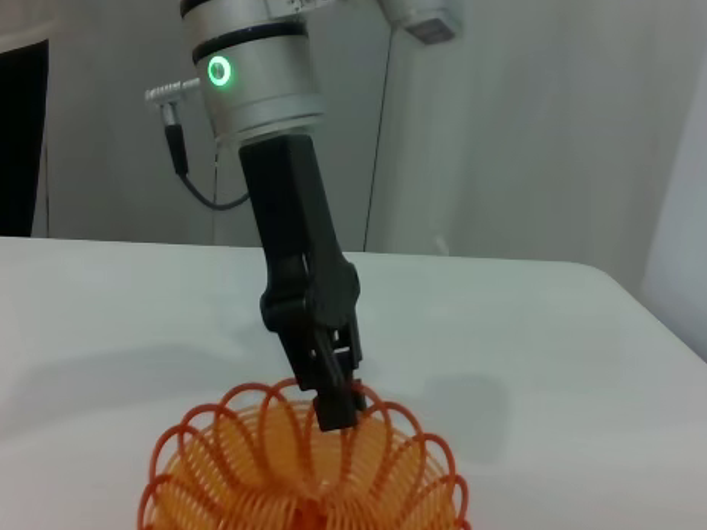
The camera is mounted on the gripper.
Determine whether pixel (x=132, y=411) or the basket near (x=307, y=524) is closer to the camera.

the basket near (x=307, y=524)

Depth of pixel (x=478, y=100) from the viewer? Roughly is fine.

approx. 1233 mm

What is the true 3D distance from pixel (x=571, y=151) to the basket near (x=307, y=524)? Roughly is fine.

approx. 652 mm

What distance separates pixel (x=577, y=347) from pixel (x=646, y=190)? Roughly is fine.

approx. 210 mm

